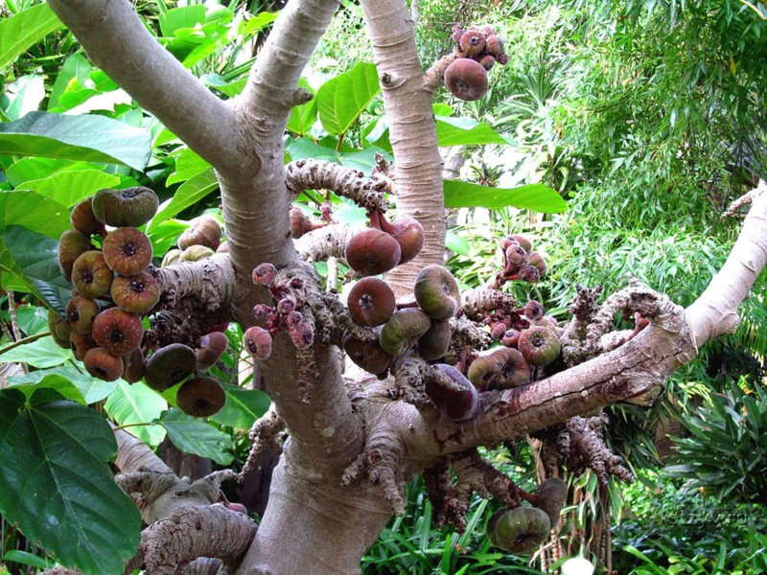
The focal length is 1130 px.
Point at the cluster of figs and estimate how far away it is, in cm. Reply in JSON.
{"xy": [128, 300], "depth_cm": 100.0}
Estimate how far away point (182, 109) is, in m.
0.944
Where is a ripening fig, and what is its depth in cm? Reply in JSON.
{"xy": [126, 206], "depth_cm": 101.4}
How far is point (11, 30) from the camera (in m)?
1.259
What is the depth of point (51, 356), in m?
1.545
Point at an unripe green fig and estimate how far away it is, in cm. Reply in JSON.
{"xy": [437, 292], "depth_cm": 109.9}
